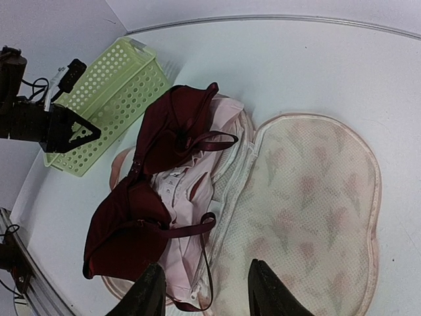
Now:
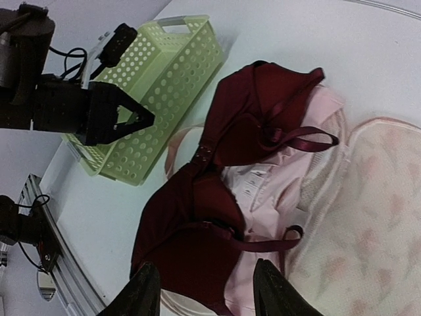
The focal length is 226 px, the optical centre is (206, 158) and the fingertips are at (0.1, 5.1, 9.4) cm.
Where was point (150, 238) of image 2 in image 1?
[97, 237]
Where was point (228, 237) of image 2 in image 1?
[157, 229]
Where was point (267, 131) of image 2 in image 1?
[183, 141]
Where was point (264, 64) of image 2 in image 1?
[179, 87]
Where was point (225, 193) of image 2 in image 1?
[153, 195]
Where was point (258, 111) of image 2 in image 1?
[176, 126]
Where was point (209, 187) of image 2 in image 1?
[140, 192]
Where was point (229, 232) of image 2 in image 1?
[157, 225]
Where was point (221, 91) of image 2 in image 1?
[147, 115]
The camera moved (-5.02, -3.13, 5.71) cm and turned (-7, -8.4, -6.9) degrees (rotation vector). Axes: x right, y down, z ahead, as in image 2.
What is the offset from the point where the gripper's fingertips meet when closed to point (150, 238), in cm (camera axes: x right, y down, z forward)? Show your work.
Match in image 1: (97, 237)
Lens distortion: too large to triangulate
Estimated depth ≈ 22.7 cm
Right of the camera ≈ -5.9 cm
Down from the camera ≈ 8.6 cm
From the fingertips = (right, down, depth) − fingertips = (-5.9, 8.6, 22.7) − (0.1, 5.1, 9.4) = (-6.0, 3.5, 13.3) cm
Would the fingertips close on that exact spot? no
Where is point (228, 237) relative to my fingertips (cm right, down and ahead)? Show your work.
Match in image 1: (157, 229)
Lens distortion: too large to triangulate
Estimated depth ≈ 21.8 cm
Right of the camera ≈ 2.3 cm
Down from the camera ≈ 8.0 cm
From the fingertips = (right, down, depth) − fingertips = (2.3, 8.0, 21.8) − (0.1, 5.1, 9.4) = (2.2, 2.9, 12.4) cm
Would the fingertips close on that exact spot? no
